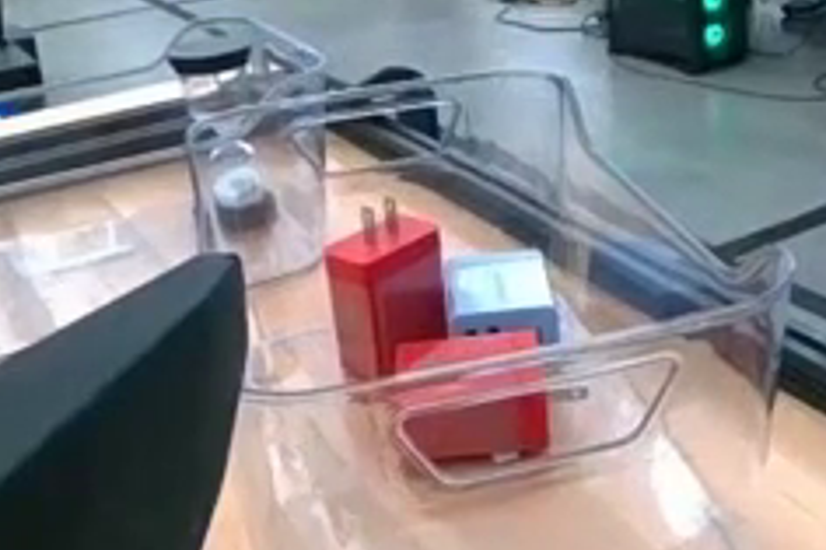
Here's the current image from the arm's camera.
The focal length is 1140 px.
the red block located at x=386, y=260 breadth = 1.8 inches
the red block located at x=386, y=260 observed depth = 18.5 inches
